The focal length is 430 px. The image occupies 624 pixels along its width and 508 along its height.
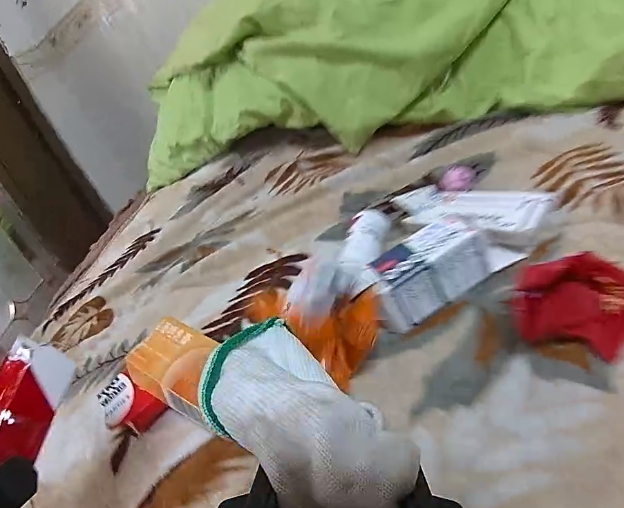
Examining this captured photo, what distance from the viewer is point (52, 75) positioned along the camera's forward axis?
0.988 metres

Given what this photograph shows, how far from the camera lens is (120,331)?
1.360 feet

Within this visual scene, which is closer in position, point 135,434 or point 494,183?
point 135,434

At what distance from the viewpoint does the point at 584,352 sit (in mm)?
188

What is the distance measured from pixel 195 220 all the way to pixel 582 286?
18.93 inches

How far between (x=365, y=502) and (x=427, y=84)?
1.688 feet

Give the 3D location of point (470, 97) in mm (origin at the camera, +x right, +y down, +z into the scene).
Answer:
(201, -214, 507)

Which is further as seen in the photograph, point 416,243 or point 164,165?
point 164,165

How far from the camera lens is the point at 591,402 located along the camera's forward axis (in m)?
0.163

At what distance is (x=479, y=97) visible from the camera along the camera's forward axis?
0.504 meters

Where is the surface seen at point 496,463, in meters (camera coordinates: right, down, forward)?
(0.084, 0.091, 0.161)

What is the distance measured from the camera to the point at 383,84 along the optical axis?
502 mm

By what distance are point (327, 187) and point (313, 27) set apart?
23.6 centimetres

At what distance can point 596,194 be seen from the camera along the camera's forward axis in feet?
0.952

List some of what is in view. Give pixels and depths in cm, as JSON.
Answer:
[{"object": "crumpled red wrapper", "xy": [579, 295], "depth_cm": 19.0}, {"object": "orange wrapper", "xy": [350, 324], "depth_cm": 24.9}, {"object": "white tube", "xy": [363, 234], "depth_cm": 31.8}, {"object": "orange carton", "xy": [171, 365], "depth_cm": 26.1}, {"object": "red can", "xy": [122, 406], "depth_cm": 27.2}, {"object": "white glove", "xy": [315, 427], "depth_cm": 10.2}]

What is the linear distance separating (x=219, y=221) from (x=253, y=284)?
0.577 feet

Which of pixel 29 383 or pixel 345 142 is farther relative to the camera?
pixel 345 142

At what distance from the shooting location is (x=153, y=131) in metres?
1.060
